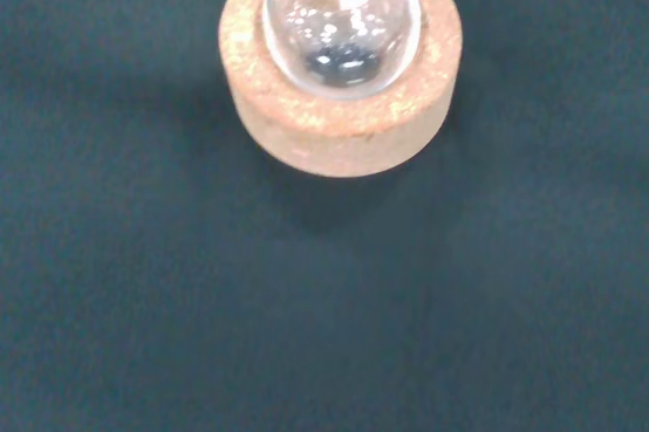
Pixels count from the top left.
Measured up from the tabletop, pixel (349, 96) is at three centimetres.
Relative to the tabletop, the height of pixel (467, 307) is zero centimetres.
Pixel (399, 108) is three centimetres above the tabletop.
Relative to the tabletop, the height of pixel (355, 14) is four centimetres.
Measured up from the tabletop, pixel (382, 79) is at three centimetres.
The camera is twenty-one centimetres above the tabletop.
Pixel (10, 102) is zero centimetres above the tabletop.
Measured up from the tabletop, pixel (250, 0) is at three centimetres.
